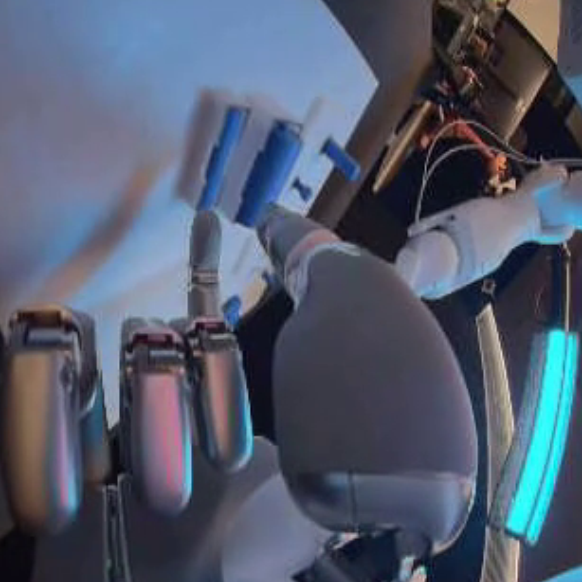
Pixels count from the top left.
Question: Work out how far the spot at pixel [107, 232] is from the camera's viewpoint. (in centimetres)
Answer: 10.2cm

Question: Tell me the distance from the viewpoint to the block at [268, 171]. (in centimetres)
Answer: 14.9cm

Question: Determine whether the spot at pixel [156, 31] is located at a distance greater than 3cm from the camera.
Answer: yes

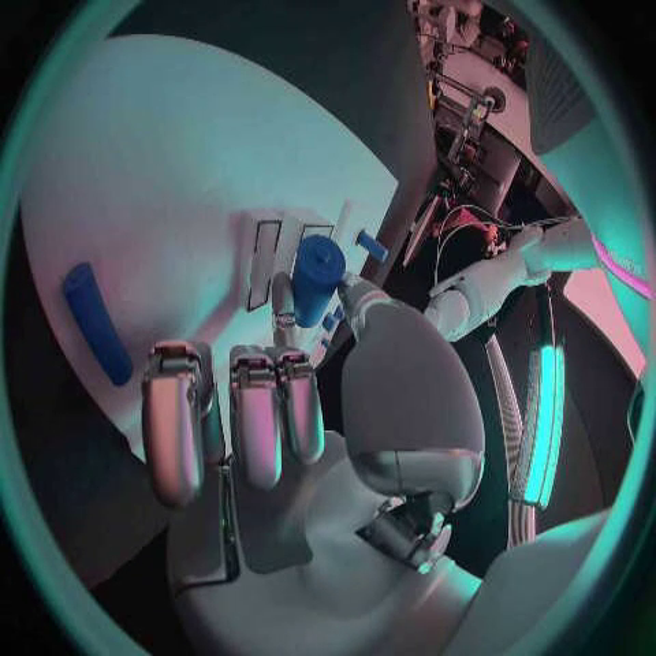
Question: Work out how far the spot at pixel [453, 310] is from the camera's viewpoint. (in centimetres)
Answer: 33.0cm

Question: Tell me the distance from the viewpoint to the spot at pixel [217, 365]. (in centimetres)
Answer: 14.2cm

Question: Determine whether the spot at pixel [164, 323] is located at a distance greater than 20cm from the camera.
Answer: no

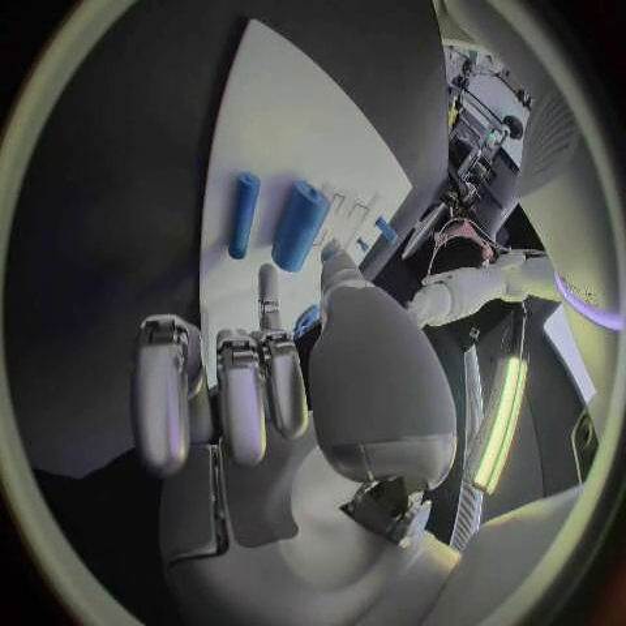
Question: Work out how far the thick cylinder at [301, 223] is from the camera's viewpoint. (in centimetres)
Answer: 12.8cm

Question: Tell me the distance from the viewpoint to the spot at pixel [234, 249]. (in centimetres)
Answer: 11.5cm

Question: Determine whether the spot at pixel [363, 247] is located at a distance greater than 60cm from the camera.
Answer: no

